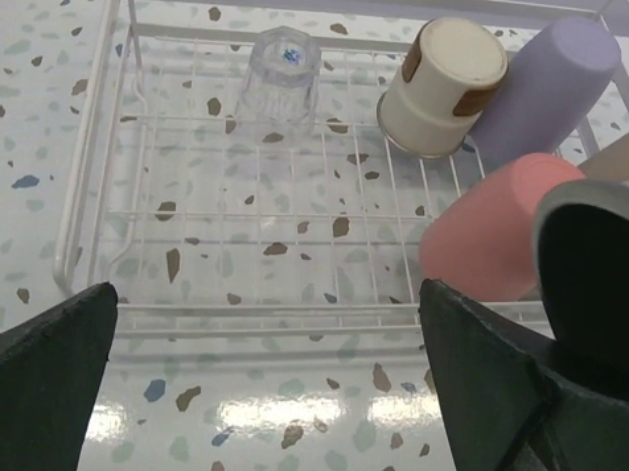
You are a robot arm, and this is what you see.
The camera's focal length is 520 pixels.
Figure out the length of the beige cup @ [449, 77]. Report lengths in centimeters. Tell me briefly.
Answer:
The length of the beige cup @ [449, 77] is about 10.6 centimeters.
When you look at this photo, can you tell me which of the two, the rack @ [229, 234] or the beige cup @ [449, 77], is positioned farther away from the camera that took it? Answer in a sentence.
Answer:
Out of the rack @ [229, 234] and the beige cup @ [449, 77], the one further from the camera is the rack.
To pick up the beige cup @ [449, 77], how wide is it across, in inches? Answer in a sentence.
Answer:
The physical width of the beige cup @ [449, 77] comes out to 2.6 inches.
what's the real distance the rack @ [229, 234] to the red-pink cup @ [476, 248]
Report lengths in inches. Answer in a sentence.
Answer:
Measured point to point, the rack @ [229, 234] and the red-pink cup @ [476, 248] are 7.4 inches apart.
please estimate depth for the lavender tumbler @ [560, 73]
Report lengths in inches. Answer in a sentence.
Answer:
The distance between the lens and the lavender tumbler @ [560, 73] is 13.8 inches.
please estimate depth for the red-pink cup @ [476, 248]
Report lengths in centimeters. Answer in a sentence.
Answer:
The z-distance from the camera to the red-pink cup @ [476, 248] is 31.1 centimeters.
